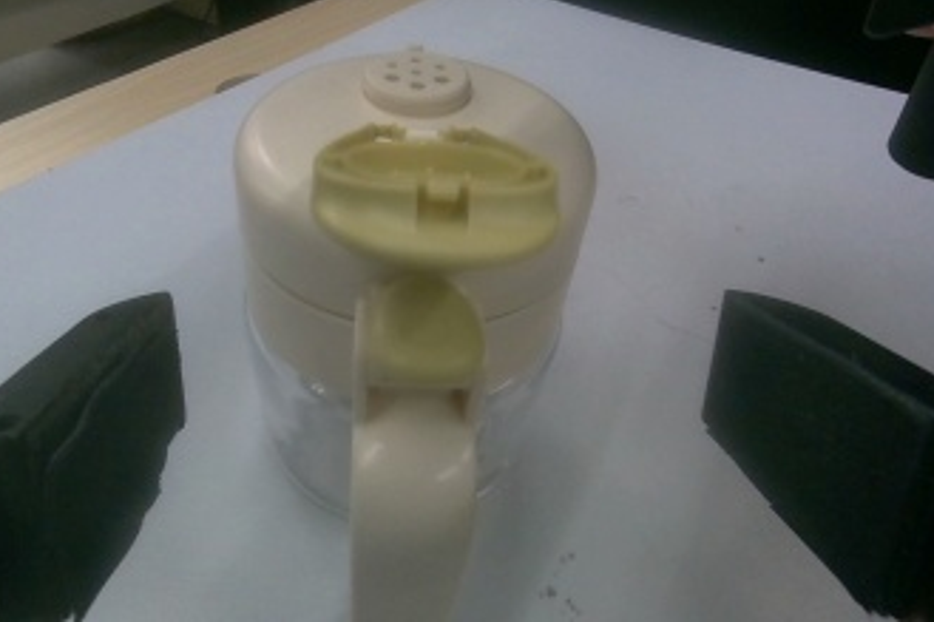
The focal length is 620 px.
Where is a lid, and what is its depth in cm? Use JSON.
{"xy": [415, 160], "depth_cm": 9.1}
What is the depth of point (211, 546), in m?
0.180
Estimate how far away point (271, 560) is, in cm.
17.8
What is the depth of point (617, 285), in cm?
26.6
